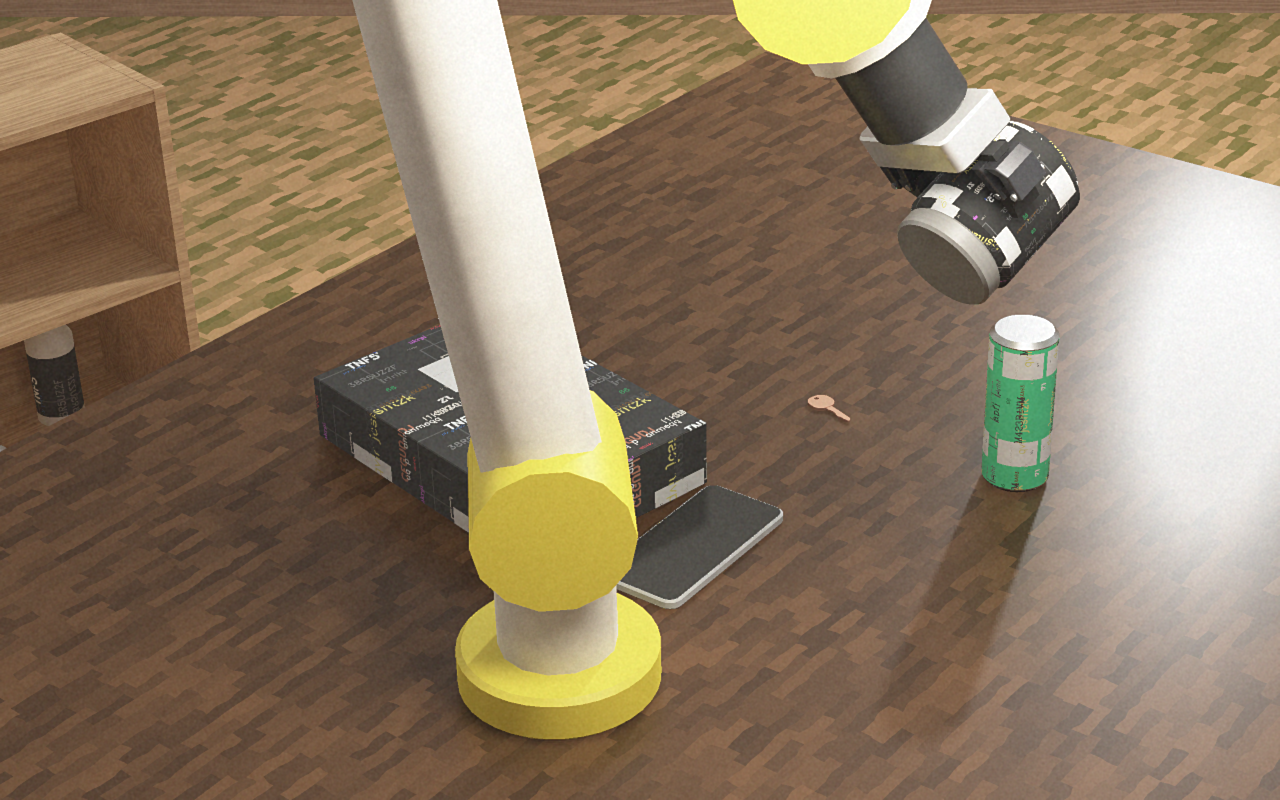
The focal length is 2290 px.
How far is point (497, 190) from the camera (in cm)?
137.4
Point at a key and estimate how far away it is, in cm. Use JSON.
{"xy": [826, 405], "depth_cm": 191.8}
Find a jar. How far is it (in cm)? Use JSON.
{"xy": [979, 226], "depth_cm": 140.2}
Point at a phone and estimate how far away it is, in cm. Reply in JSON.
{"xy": [696, 545], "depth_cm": 173.2}
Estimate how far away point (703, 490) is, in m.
1.799
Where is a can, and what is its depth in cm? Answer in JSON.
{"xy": [1019, 402], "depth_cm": 175.5}
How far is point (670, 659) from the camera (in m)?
1.623
